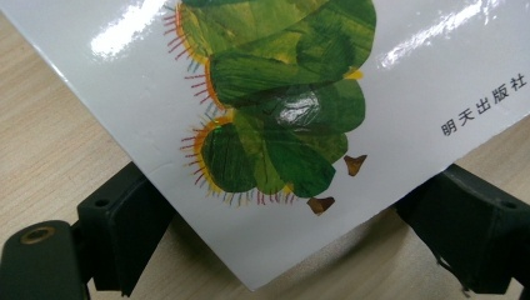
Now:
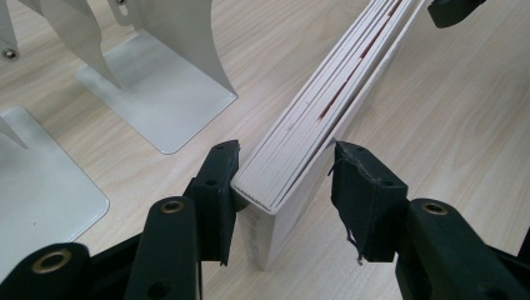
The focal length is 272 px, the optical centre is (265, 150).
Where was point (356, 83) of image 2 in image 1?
out of view
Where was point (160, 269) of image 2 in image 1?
on the gripper
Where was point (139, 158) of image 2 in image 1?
out of view
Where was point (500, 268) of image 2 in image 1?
on the gripper
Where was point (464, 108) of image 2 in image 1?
out of view
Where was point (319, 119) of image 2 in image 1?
out of view
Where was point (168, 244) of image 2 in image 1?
on the gripper
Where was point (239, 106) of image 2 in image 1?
out of view
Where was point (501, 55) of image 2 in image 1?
out of view
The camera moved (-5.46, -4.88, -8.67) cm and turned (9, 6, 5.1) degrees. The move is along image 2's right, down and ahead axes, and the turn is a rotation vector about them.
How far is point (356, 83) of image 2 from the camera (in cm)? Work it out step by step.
In image 1: out of view, so can't triangulate
Estimated depth ~ 11.7 cm
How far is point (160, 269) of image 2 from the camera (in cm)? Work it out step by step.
In image 1: it moves with the camera, so can't triangulate
Estimated depth ~ 5.2 cm
